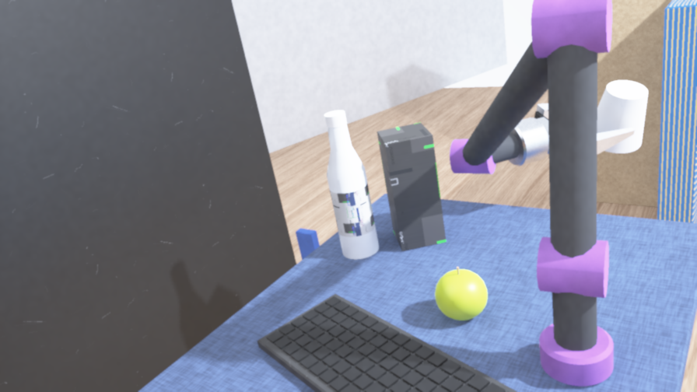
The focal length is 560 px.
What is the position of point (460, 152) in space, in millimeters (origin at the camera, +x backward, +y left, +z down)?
(-868, -172, -67)

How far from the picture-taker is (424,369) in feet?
1.993

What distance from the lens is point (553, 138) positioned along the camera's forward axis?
0.510 meters

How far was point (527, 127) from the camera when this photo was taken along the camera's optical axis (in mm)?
877

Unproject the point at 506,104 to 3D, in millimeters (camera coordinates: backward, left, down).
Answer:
(-638, -180, -104)

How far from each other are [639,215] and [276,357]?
2452 millimetres

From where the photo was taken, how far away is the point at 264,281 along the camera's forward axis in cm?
129.4

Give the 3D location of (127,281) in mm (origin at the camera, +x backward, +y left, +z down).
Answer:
(-1004, 394, 152)

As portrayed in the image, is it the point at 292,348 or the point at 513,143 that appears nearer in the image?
the point at 292,348

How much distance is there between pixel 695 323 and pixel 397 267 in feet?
5.194

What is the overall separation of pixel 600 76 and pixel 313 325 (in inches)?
92.12

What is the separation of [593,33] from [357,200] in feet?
1.496

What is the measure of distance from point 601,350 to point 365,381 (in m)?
0.243

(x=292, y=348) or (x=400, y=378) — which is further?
(x=292, y=348)

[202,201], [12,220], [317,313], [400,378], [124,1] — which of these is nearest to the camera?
[400,378]

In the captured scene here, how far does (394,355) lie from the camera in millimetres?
636

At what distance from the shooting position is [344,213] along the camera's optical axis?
0.862 m

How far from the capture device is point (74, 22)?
0.887 meters

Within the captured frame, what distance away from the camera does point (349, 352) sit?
0.655 m

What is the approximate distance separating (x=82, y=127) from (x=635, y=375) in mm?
852

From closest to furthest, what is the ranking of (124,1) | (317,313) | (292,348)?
1. (292,348)
2. (317,313)
3. (124,1)

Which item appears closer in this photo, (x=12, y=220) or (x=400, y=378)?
(x=400, y=378)

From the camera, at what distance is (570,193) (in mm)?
511
